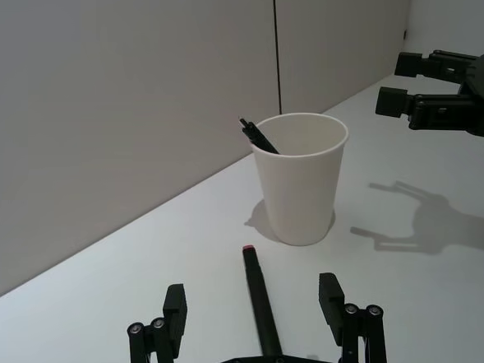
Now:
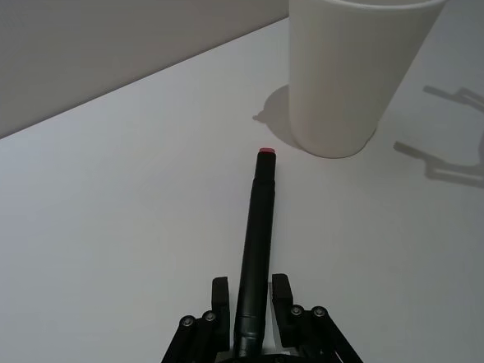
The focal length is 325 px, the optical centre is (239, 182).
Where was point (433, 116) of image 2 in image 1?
[376, 204]
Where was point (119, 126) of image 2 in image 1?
[147, 242]
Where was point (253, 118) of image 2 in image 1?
[244, 223]
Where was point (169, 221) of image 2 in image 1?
[190, 306]
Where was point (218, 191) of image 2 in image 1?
[223, 280]
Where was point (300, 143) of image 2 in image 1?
[279, 238]
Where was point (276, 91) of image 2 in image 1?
[259, 202]
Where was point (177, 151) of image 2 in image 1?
[191, 255]
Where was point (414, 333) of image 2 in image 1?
hidden
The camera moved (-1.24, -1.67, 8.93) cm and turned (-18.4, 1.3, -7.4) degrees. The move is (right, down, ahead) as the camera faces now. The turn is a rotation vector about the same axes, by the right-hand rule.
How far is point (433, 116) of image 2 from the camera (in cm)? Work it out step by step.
Match in image 1: (376, 204)
Lens distortion: small
With the camera's turn undone = (376, 204) rotated by (18.4, -1.3, 7.4) degrees = (373, 116)
Disparity in x = 373 − 433 = -60 px
Pixels from centre = 373 − 239 = 134 px
Depth = (focal length × move right − pixels from centre × move ahead) / disparity = (325 × (-1.24) − 134 × 8.93) / (-60) = (-403 − 1196.62) / (-60) = -1599.62 / (-60) = 26.7 cm
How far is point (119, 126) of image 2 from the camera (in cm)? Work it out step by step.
Match in image 1: (147, 242)
Lens distortion: small
With the camera's turn undone = (147, 242) rotated by (18.4, -1.3, 7.4) degrees = (139, 124)
Disparity in x = 139 − 119 = 20 px
Pixels from centre = 139 − 239 = -100 px
Depth = (focal length × move right − pixels from centre × move ahead) / disparity = (325 × (-1.24) − (-100) × 8.93) / 20 = (-403 − (-893)) / 20 = 490 / 20 = 24.5 cm
